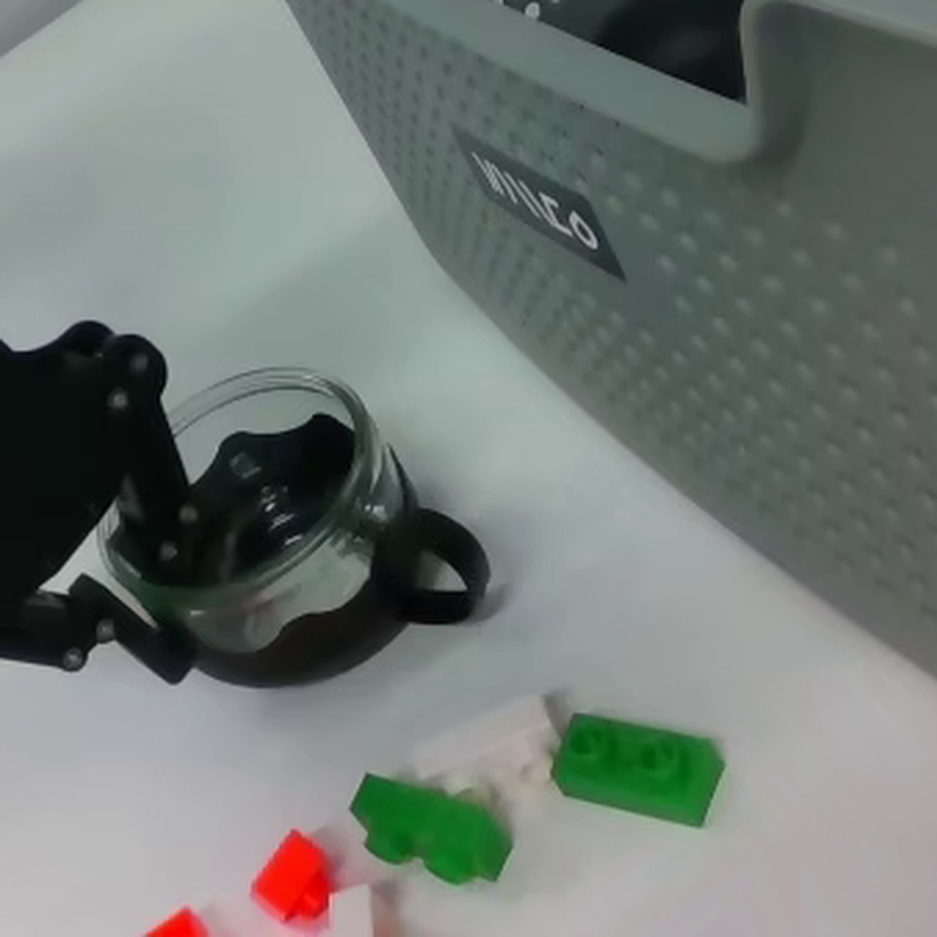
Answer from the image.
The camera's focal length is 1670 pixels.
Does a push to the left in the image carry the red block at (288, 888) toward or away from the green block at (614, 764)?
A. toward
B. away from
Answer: B
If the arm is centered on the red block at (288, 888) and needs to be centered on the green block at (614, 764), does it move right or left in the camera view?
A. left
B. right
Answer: B
